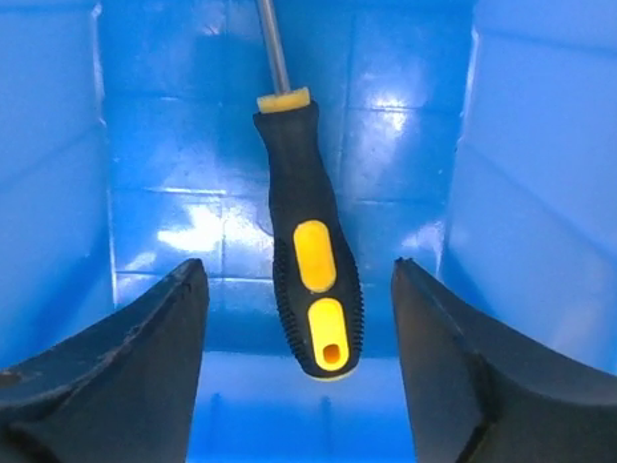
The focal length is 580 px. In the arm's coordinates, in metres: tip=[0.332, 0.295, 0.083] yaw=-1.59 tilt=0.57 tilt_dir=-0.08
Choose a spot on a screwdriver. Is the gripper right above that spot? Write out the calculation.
Screwdriver: pixel (311, 277)
Going straight down, the gripper lands at: (298, 219)
Error right in the image ≈ 0.004 m
Error up in the image ≈ -0.017 m
Image right, in the arm's axes = (cos(yaw), sin(yaw)) = (cos(-1.59), sin(-1.59)) = (-0.019, -1.000)
Image up, in the arm's axes = (-sin(yaw), cos(yaw)) = (1.000, -0.019)
Move = error right * image right + error up * image up = 0.004 * (-0.019, -1.000) + (-0.017) * (1.000, -0.019) = (-0.017, -0.004) m
New position = tip + move = (0.332, 0.295) + (-0.017, -0.004) = (0.315, 0.291) m
Distance to move = sqrt((-0.017)^2 + (-0.004)^2) = 0.017 m
Lined up (within 0.02 m)? 0.017 < 0.02, so yes
